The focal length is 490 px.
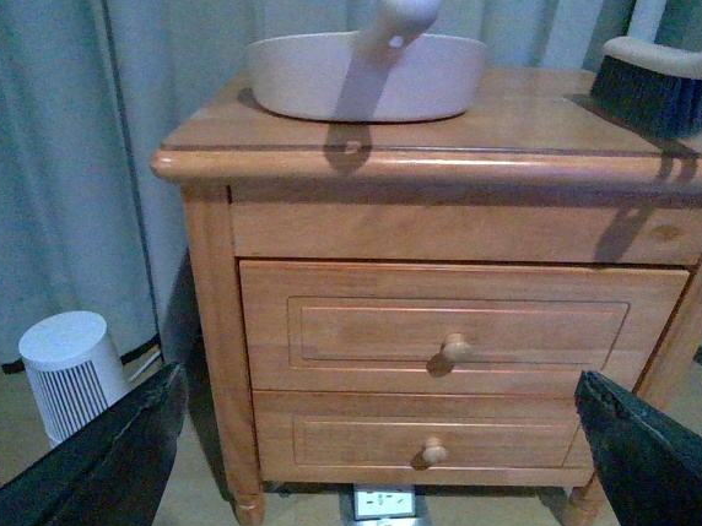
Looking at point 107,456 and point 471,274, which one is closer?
point 107,456

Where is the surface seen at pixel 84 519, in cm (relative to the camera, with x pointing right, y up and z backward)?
(-3.6, -3.5, -6.3)

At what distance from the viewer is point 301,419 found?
1.622ft

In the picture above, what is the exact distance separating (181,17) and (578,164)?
51.0 centimetres

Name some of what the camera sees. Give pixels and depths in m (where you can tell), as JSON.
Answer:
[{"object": "white power strip", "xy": [385, 509], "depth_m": 0.624}, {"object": "small white ribbed cylinder", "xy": [69, 373]}]

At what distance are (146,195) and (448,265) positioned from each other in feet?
1.49

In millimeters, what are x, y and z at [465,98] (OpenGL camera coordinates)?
(96, 138, -418)

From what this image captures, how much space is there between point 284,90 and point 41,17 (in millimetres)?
382

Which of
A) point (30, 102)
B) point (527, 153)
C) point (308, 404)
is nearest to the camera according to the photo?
point (527, 153)

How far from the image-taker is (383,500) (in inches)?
25.02

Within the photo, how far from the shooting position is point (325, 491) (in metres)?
0.66

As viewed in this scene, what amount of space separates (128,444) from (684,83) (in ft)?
1.47

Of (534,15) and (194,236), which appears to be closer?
(194,236)

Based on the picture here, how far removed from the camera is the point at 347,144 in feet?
1.15

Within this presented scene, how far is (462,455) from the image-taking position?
1.735 feet

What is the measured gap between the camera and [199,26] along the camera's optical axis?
2.061ft

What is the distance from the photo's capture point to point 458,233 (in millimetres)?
377

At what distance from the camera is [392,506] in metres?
0.63
